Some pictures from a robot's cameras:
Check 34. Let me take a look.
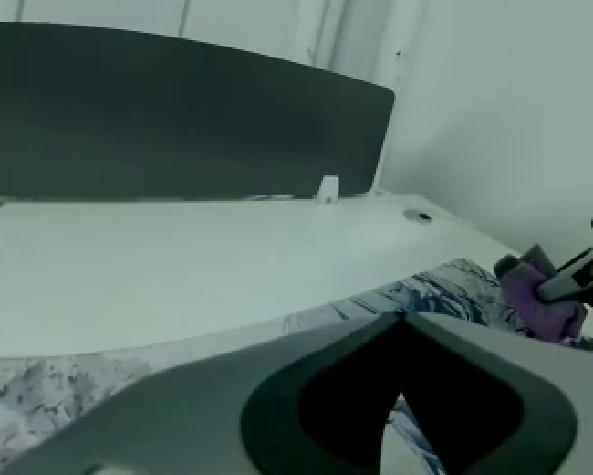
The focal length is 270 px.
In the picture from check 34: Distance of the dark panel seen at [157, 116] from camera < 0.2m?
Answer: Nope
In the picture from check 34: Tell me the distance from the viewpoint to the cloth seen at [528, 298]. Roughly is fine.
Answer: 0.27m
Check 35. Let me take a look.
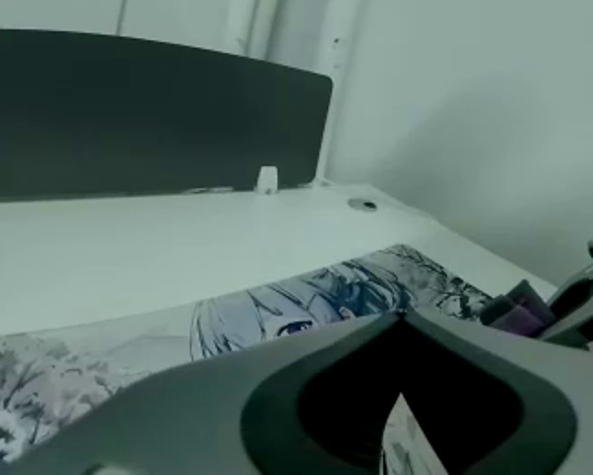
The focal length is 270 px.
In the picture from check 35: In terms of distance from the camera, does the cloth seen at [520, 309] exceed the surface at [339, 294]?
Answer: Nope
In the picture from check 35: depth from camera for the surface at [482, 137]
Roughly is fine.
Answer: 0.45m
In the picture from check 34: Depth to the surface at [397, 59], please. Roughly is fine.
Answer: 0.47m
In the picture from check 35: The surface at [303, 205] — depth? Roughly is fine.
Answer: 0.56m
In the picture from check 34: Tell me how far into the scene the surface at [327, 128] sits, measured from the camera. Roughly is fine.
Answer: 0.48m
